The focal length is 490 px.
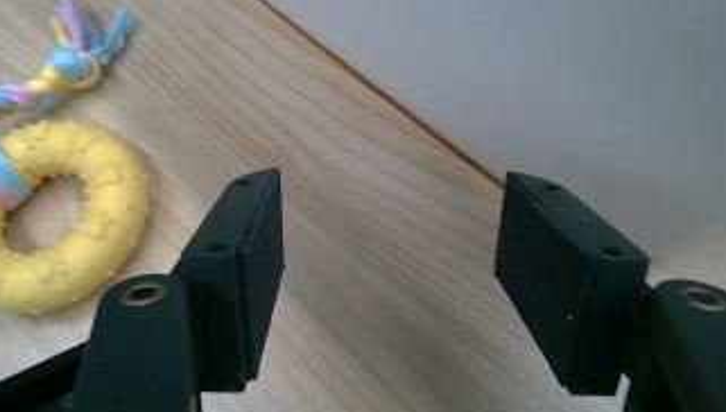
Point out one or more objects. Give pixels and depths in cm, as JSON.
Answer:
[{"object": "toy", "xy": [44, 216], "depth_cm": 17.6}]

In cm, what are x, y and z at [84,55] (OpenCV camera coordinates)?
(-11.1, -6.0, 19.0)

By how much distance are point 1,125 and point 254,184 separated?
0.160m

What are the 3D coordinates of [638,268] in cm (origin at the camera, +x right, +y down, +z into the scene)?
(4.1, 0.9, 7.4)

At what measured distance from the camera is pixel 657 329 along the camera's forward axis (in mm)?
69

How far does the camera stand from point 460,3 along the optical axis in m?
0.132

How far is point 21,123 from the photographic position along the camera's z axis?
19.4cm

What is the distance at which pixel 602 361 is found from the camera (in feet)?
0.258

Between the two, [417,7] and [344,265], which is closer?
[417,7]

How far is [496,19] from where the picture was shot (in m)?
0.127

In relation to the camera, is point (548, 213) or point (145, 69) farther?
point (145, 69)

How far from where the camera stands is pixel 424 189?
176 millimetres

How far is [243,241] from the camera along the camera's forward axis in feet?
0.254

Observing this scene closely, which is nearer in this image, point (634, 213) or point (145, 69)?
point (634, 213)

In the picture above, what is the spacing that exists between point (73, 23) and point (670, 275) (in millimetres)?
246

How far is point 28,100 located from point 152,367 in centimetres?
17.6

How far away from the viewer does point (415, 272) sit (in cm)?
16.4
